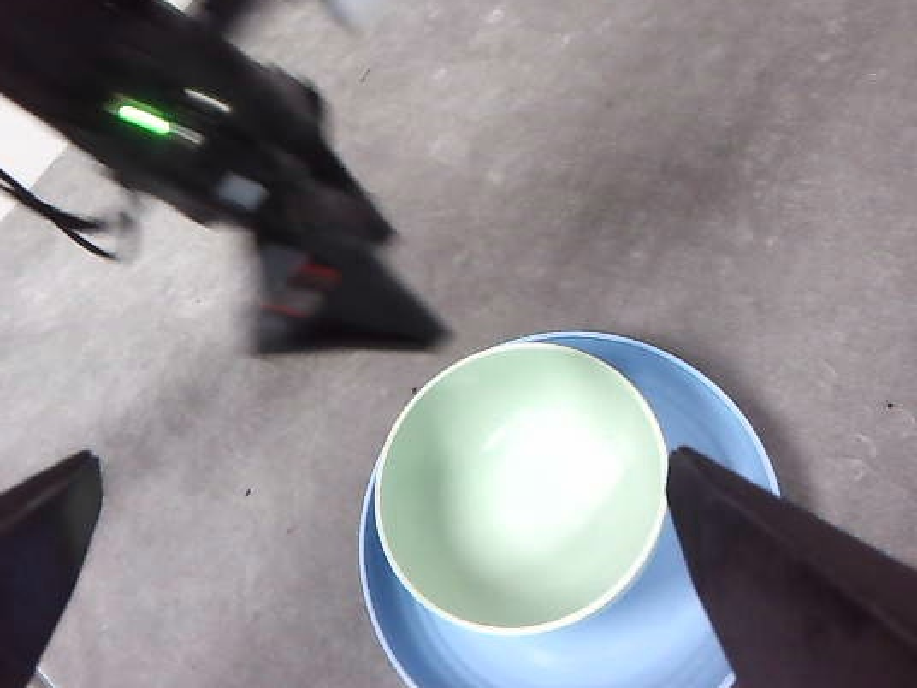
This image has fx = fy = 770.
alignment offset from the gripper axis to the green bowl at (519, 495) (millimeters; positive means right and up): (70, -172)
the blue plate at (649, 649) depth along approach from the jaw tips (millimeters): 153
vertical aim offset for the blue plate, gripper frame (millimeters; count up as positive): -196
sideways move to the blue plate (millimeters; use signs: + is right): 115
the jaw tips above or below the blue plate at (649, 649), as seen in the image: above
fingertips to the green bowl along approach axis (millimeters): 229
